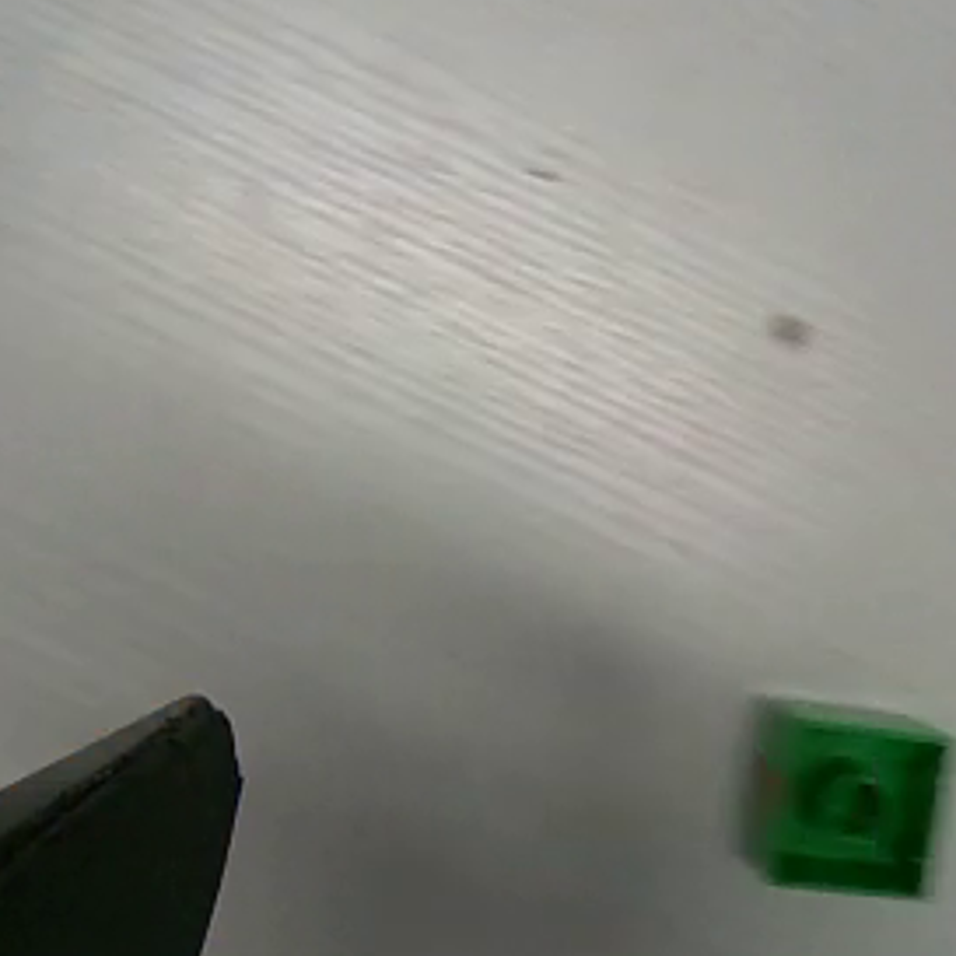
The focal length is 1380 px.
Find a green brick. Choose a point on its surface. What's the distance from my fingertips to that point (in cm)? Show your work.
Where the fingertips would meet: at (597, 734), depth ~ 14.9 cm
Green brick: at (845, 786), depth ~ 25.5 cm
Forward = object depth - fingertip depth = 25.5 - 14.9 = 10.6 cm
Right of the fingertips ~ 4.1 cm
Down from the fingertips ~ 2.1 cm
Straight-line distance = sqrt(forward**2 + right**2 + down**2) = sqrt(10.6**2 + 4.1**2 + 2.1**2) = 11.6 cm
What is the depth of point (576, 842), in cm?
26.9
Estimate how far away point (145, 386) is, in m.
0.250
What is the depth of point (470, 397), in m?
0.258
